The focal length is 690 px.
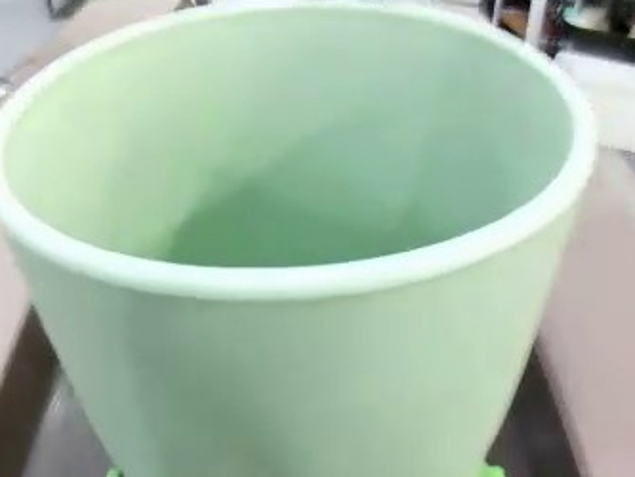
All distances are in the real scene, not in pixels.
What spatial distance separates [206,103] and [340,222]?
0.035 m

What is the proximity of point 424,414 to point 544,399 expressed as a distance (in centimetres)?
28.9

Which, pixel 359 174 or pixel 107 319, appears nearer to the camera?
pixel 107 319

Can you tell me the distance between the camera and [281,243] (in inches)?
5.28

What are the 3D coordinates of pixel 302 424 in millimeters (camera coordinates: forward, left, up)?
(73, 2, -20)

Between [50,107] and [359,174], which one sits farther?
[359,174]

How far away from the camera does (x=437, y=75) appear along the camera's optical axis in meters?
0.110

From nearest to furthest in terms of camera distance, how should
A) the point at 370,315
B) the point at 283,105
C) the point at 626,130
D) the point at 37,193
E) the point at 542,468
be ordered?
the point at 370,315, the point at 37,193, the point at 283,105, the point at 542,468, the point at 626,130

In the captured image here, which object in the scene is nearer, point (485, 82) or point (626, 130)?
point (485, 82)

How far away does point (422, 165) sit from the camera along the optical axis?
0.390 feet

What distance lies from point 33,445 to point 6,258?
0.574 feet

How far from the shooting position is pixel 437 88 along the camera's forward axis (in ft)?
0.364

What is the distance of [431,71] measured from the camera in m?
0.110

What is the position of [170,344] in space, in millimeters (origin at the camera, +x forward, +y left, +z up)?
(66, 14, -10)

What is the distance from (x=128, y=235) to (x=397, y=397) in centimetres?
6.0

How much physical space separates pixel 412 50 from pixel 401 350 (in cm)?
6.1

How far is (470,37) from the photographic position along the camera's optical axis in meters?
0.102

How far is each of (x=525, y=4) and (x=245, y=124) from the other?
11.946ft

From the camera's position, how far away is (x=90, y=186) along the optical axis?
10.3 centimetres

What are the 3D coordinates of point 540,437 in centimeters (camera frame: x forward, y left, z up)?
(32.8, -11.4, -9.9)

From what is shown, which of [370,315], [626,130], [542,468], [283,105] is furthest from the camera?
[626,130]

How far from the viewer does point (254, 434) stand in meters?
0.074

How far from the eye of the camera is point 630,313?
0.436 meters
